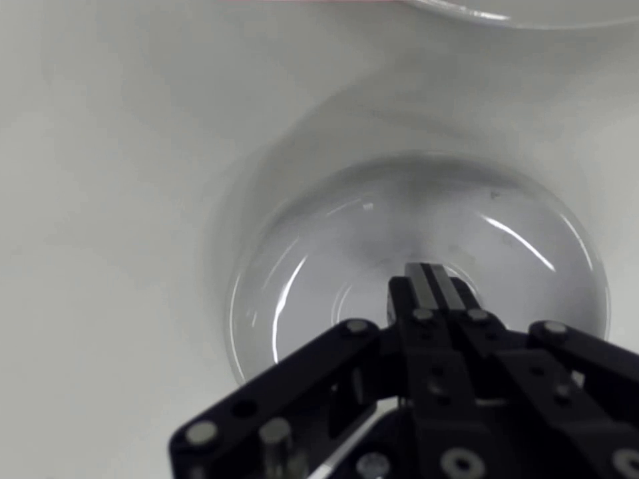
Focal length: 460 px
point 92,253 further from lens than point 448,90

Yes.

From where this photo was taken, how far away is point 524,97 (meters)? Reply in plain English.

The camera sees point 524,97 at a depth of 0.160 m.

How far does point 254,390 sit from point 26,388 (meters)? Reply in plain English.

distance from point 26,388 to point 254,390 is roughly 0.182 m

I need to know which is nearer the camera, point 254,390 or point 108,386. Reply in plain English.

Depth-wise, of point 254,390 and point 108,386, the nearer is point 254,390.

